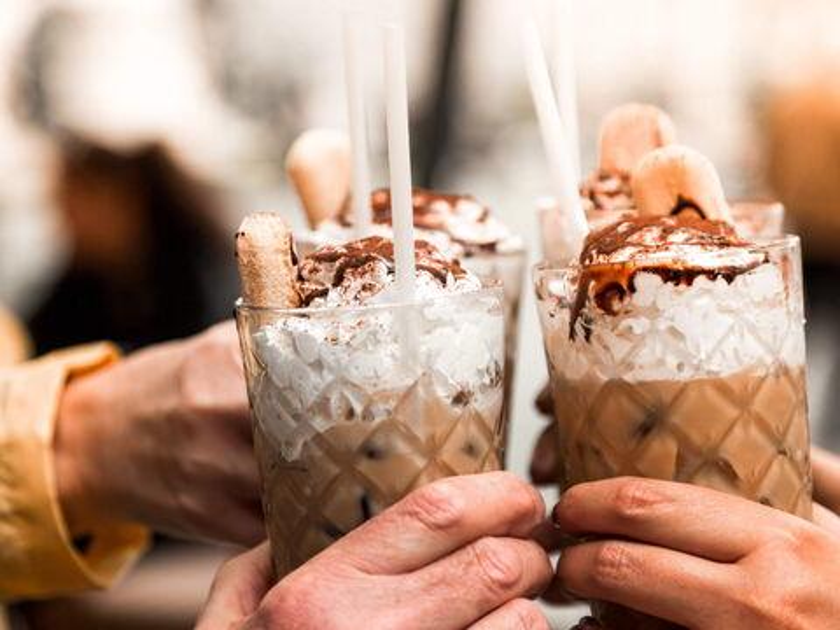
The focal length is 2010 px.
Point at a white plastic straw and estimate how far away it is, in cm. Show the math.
Position in the image: (399, 161)
Edge pixels: (392, 25), (406, 298)
Apparent size = √((406 - 392)² + (298 - 25)²) = 273 px
Physical size ≈ 8.3 cm
Depth = focal length · physical size / apparent size = 2010 · 8.3 / 273 = 61.1 cm
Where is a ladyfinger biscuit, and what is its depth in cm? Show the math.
Position in the image: (321, 172)
Edge pixels: (319, 130), (322, 221)
Apparent size = √((322 - 319)² + (221 - 130)²) = 91 px
Physical size ≈ 3.7 cm
Depth = focal length · physical size / apparent size = 2010 · 3.7 / 91 = 81.7 cm
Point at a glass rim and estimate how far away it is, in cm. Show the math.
Position in the image: (371, 307)
Edge pixels: (238, 310), (501, 293)
Apparent size = √((501 - 238)² + (310 - 293)²) = 264 px
Physical size ≈ 8.3 cm
Depth = focal length · physical size / apparent size = 2010 · 8.3 / 264 = 63.2 cm
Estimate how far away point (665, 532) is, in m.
0.617
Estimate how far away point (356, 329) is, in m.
0.611
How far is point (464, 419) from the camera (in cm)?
62.9
